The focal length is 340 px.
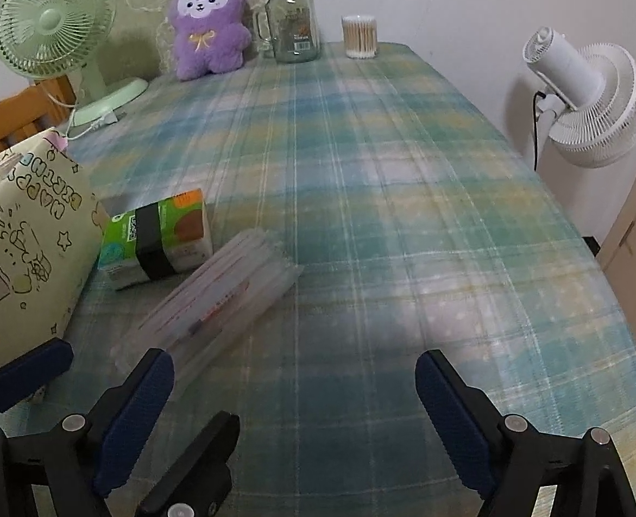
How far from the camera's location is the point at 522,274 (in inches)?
6.82

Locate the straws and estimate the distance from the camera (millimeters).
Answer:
(209,300), 158 millimeters

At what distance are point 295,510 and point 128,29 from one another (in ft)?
2.543

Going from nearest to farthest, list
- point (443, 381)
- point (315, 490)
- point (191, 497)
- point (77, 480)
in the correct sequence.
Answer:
point (77, 480), point (191, 497), point (443, 381), point (315, 490)

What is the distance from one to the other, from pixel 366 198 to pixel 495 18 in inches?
24.85

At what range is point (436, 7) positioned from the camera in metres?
0.491

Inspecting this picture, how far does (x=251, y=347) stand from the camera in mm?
160

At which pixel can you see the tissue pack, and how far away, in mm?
[158,242], 183 mm

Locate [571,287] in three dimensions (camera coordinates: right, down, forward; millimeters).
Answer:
(157, 17, 162)

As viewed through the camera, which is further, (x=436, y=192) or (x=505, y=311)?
(x=436, y=192)

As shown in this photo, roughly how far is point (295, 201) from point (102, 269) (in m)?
0.137

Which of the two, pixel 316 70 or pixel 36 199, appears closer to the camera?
pixel 36 199

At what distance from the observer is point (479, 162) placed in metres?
0.250

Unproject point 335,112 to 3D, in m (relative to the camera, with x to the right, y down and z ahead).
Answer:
(0.020, -0.153, 0.327)

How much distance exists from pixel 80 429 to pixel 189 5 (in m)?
0.611

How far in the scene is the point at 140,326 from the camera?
0.491 feet

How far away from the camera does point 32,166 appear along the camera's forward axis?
0.459 feet

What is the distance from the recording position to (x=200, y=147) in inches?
12.07

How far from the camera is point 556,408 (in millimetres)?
119
